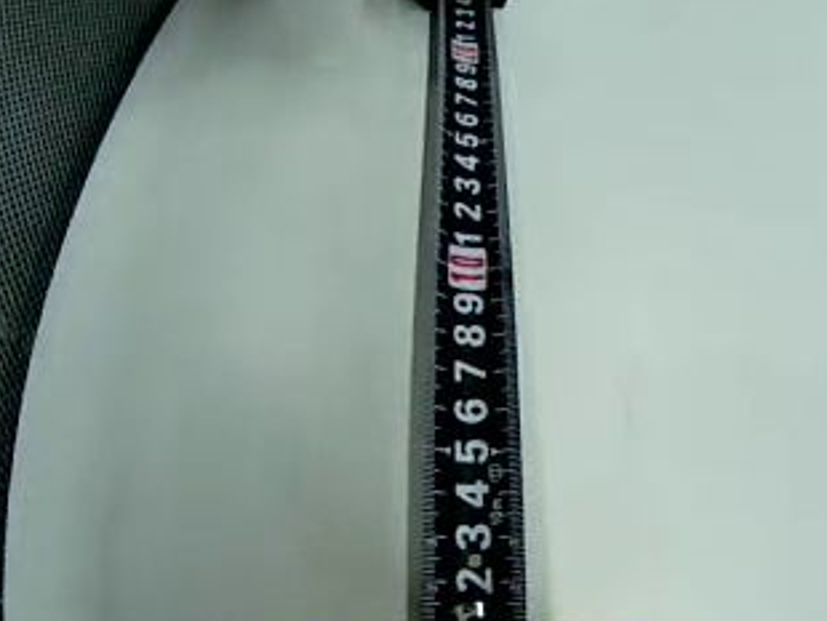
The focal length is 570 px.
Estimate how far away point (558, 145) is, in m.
0.178
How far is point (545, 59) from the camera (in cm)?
19.6
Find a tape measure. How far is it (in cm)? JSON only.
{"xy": [473, 601], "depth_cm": 11.8}
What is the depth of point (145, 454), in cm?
14.6
